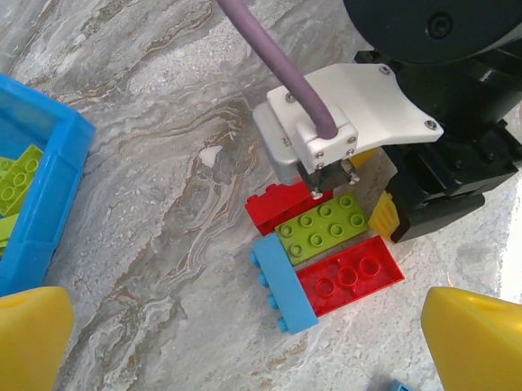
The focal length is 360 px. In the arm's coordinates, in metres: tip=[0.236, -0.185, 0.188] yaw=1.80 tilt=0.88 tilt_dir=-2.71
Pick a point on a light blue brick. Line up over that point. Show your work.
Light blue brick: pixel (287, 298)
Where the gripper would land: (300, 320)
Error right in the image ≈ -0.008 m
Error up in the image ≈ 0.013 m
Image right, in the arm's axes = (cos(yaw), sin(yaw)) = (cos(1.80), sin(1.80)) = (-0.227, 0.974)
Image up, in the arm's axes = (-sin(yaw), cos(yaw)) = (-0.974, -0.227)
Move = error right × image right + error up × image up = -0.008 × (-0.227, 0.974) + 0.013 × (-0.974, -0.227) = (-0.011, -0.011) m
Target = tip + move = (0.236, -0.185) + (-0.011, -0.011) = (0.225, -0.196) m
Distance to move = √((-0.011)² + (-0.011)²) = 0.016 m
Lined up before the move (within 0.02 m)? 0.016 < 0.02, so yes
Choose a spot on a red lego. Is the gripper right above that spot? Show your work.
Red lego: pixel (365, 268)
Where the gripper would land: (300, 320)
Error right in the image ≈ 0.043 m
Error up in the image ≈ 0.032 m
Image right, in the arm's axes = (cos(yaw), sin(yaw)) = (cos(1.80), sin(1.80)) = (-0.227, 0.974)
Image up, in the arm's axes = (-sin(yaw), cos(yaw)) = (-0.974, -0.227)
Move = error right × image right + error up × image up = 0.043 × (-0.227, 0.974) + 0.032 × (-0.974, -0.227) = (-0.041, 0.035) m
Target = tip + move = (0.236, -0.185) + (-0.041, 0.035) = (0.195, -0.150) m
Distance to move = √((-0.041)² + 0.035²) = 0.054 m
Lined up (within 0.02 m)? 0.054 ≥ 0.02, so no
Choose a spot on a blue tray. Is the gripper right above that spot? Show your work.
Blue tray: pixel (6, 116)
Where the gripper would land: (300, 320)
Error right in the image ≈ -0.237 m
Error up in the image ≈ 0.163 m
Image right, in the arm's axes = (cos(yaw), sin(yaw)) = (cos(1.80), sin(1.80)) = (-0.227, 0.974)
Image up, in the arm's axes = (-sin(yaw), cos(yaw)) = (-0.974, -0.227)
Move = error right × image right + error up × image up = -0.237 × (-0.227, 0.974) + 0.163 × (-0.974, -0.227) = (-0.105, -0.268) m
Target = tip + move = (0.236, -0.185) + (-0.105, -0.268) = (0.131, -0.453) m
Distance to move = √((-0.105)² + (-0.268)²) = 0.288 m
Lined up (within 0.02 m)? 0.288 ≥ 0.02, so no
